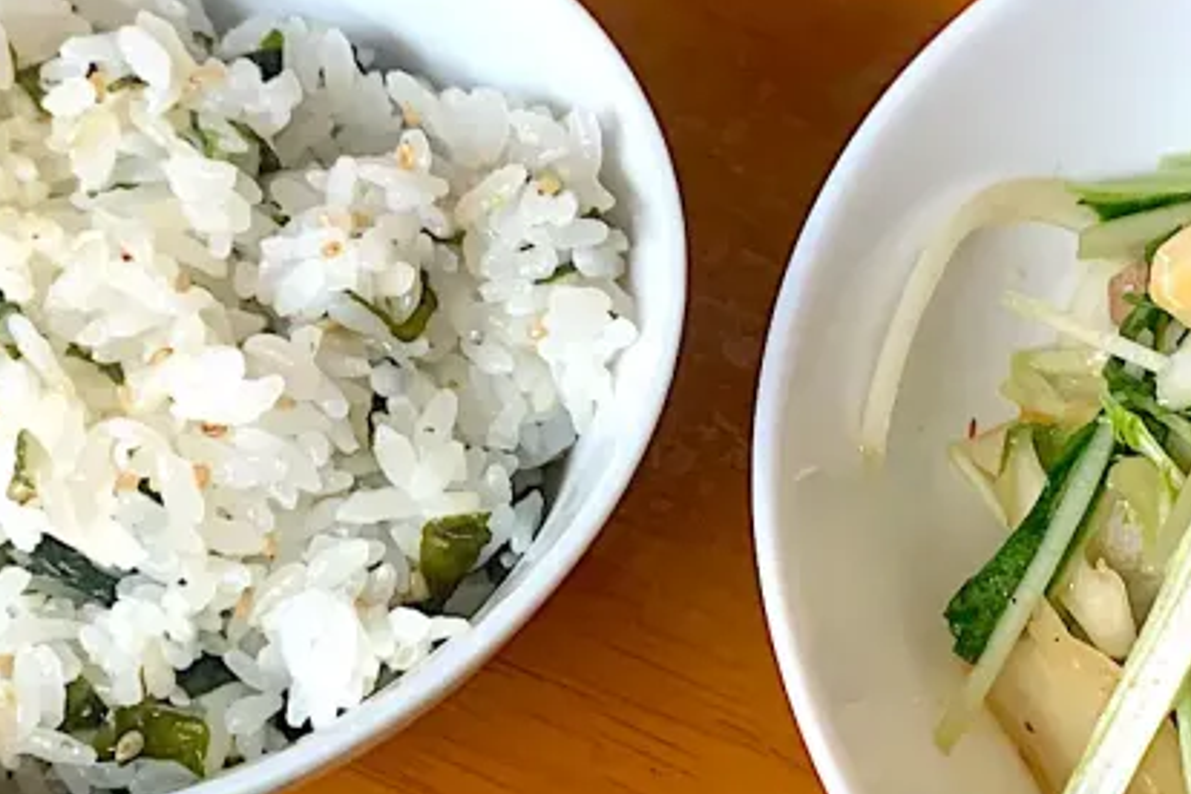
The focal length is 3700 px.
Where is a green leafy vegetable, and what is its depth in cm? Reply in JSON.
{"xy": [1011, 562], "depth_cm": 37.9}
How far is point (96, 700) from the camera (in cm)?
36.6
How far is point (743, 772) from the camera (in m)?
0.389
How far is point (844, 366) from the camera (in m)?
0.376
